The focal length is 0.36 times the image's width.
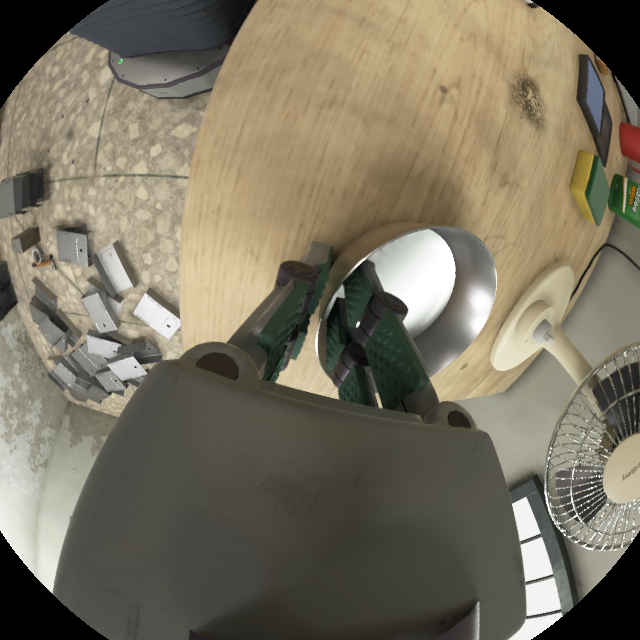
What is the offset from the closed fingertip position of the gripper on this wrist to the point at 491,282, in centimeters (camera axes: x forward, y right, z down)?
(0.2, 11.6, -1.5)

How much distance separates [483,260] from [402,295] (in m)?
0.070

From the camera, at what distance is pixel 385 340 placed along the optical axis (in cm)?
7.8

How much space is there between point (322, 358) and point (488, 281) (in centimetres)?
13.0

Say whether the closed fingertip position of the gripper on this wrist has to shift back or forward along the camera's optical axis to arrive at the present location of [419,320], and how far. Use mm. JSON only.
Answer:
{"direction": "forward", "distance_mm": 67}

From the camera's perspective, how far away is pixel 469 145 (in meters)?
0.104

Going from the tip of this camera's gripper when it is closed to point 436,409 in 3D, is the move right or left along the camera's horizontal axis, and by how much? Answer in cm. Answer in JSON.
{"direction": "right", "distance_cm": 2.3}

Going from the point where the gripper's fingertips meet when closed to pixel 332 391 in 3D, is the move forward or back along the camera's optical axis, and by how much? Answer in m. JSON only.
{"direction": "forward", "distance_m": 0.114}

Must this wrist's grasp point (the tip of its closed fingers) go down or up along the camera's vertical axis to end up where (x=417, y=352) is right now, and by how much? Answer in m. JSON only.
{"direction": "down", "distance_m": 0.022}

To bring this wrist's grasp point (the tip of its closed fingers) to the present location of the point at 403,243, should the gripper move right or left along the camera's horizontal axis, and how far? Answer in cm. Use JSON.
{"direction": "right", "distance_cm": 5.2}

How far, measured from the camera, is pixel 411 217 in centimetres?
13.6

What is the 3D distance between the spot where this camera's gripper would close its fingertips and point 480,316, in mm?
126

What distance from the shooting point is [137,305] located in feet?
3.406

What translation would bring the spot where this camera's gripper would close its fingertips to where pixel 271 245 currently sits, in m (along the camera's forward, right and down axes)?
(0.005, -0.034, -0.034)

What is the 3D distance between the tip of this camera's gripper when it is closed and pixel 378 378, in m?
0.062

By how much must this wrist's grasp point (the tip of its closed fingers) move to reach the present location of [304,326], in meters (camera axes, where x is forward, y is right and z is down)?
(-0.019, -0.012, 0.015)

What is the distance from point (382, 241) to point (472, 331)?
0.123m

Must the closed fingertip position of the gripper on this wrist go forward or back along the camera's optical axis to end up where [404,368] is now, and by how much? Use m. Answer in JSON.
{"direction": "back", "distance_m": 0.064}

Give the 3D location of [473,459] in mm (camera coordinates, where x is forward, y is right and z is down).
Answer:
(35, 33, 30)

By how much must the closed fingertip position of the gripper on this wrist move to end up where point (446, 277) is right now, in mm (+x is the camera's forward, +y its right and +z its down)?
(41, 100, -24)
